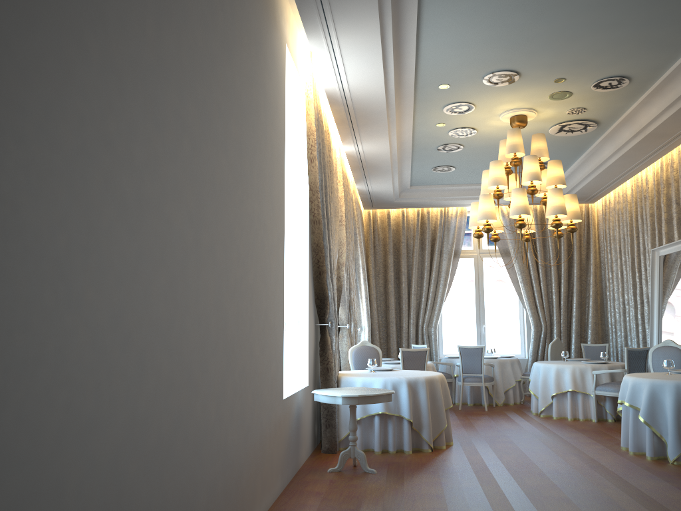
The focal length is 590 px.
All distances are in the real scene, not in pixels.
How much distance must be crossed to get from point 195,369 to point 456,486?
315cm

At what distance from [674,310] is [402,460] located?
501 cm

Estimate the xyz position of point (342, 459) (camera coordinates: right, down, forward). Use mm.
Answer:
(16, 1996, 5774)

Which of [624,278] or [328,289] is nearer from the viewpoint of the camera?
[328,289]

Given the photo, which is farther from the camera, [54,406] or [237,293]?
[237,293]

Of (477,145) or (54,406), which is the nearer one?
(54,406)

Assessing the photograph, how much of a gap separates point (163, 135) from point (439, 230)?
421 inches

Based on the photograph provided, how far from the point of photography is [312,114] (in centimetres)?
663

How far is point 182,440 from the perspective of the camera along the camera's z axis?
2812 millimetres

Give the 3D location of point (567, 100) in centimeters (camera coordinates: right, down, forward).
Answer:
(295, -202, 766)

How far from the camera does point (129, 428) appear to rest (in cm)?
227

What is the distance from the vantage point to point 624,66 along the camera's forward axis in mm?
6686

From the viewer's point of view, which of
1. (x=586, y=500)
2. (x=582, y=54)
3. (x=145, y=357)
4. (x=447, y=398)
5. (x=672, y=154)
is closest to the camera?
(x=145, y=357)

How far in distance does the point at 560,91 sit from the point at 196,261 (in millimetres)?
5947

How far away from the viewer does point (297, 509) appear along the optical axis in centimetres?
453

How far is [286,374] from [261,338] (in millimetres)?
2242

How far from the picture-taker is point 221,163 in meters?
3.51

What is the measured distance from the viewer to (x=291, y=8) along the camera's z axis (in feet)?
19.3

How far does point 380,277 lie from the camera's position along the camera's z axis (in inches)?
518

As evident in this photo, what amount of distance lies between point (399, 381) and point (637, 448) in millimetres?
2687

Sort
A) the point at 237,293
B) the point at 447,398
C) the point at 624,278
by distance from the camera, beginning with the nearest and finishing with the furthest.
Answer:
the point at 237,293
the point at 447,398
the point at 624,278

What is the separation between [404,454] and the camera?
21.4 ft

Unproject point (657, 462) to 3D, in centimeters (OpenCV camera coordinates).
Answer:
(326, 213, 606)
